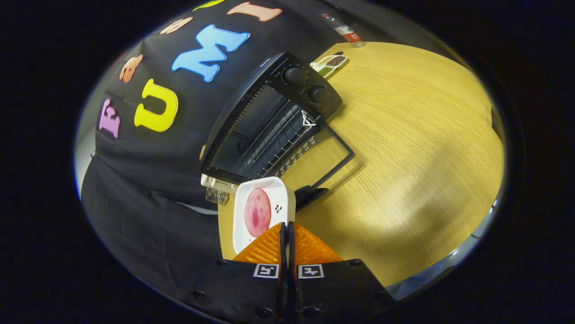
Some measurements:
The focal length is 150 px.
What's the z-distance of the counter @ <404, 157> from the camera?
Measured from the camera, the counter @ <404, 157> is 15.4 centimetres away.
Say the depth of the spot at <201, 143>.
The spot at <201, 143> sits 64.3 centimetres from the camera.
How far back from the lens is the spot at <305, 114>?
The spot at <305, 114> appears at a camera distance of 26.7 centimetres.
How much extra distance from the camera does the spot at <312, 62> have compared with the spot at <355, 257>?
The distance from the camera to the spot at <312, 62> minus the distance to the spot at <355, 257> comes out to 36.6 centimetres.
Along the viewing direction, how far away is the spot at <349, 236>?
From the viewpoint of this photo, the spot at <349, 236> is 16.9 centimetres away.
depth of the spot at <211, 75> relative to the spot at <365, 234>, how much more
The extra depth of the spot at <211, 75> over the spot at <365, 234> is 28.8 centimetres.
